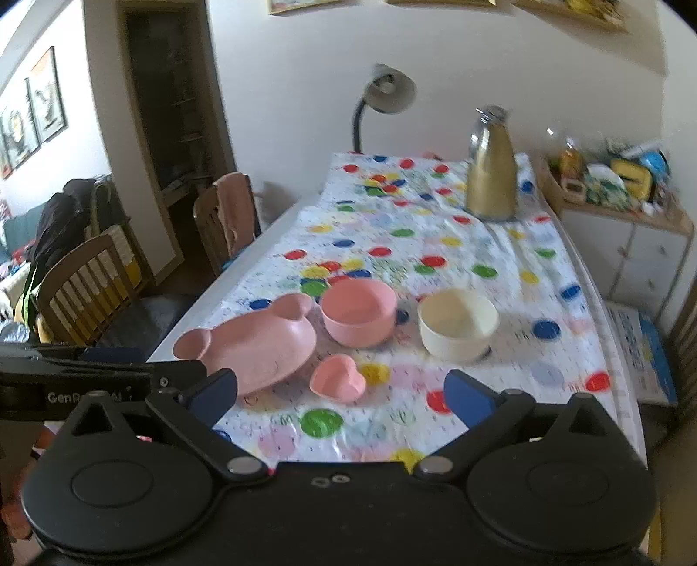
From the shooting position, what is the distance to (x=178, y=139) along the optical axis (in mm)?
2840

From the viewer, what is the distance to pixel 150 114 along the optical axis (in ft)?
7.82

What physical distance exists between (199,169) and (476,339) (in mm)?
3423

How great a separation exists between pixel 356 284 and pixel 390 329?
0.317 ft

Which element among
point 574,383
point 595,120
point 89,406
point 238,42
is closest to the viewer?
point 89,406

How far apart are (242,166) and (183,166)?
236.5 centimetres

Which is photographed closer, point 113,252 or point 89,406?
point 89,406

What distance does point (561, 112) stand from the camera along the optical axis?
0.84 meters

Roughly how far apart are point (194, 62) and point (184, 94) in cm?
47.5

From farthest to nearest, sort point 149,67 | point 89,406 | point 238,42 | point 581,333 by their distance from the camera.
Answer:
point 149,67 > point 238,42 > point 581,333 > point 89,406

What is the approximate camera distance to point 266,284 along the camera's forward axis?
637 mm

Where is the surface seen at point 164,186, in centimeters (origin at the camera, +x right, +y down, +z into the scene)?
(-193.8, -120.2, 301.2)

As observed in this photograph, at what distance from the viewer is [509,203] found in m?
0.72

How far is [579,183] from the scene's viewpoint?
751mm

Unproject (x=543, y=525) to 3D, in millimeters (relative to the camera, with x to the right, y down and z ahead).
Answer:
(32, 37, 35)

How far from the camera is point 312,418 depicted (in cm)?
38.9

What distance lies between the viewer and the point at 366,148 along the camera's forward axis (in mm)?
1178

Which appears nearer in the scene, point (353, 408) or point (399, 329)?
point (353, 408)

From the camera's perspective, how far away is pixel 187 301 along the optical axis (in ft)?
3.83

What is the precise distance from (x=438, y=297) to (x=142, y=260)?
78.53 inches

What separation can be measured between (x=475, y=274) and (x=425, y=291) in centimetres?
11.6

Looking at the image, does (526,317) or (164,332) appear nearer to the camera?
(526,317)

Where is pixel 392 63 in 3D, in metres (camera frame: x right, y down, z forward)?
(0.181, -0.841, 0.941)
